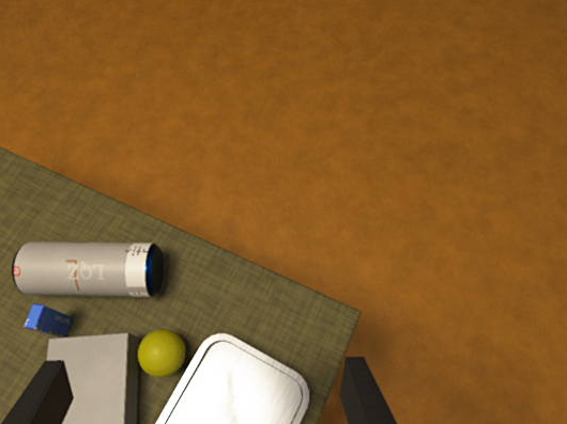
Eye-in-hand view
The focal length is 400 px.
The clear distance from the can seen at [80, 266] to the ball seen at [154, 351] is 33 mm.
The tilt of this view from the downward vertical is 26 deg.
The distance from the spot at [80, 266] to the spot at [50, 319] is 55 mm.
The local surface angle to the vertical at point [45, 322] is 0 deg.
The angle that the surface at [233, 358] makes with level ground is 0 deg.
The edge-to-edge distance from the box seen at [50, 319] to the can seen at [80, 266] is 15 mm.
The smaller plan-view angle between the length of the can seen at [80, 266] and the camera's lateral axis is 1 deg.
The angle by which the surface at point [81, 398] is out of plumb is 90 deg.
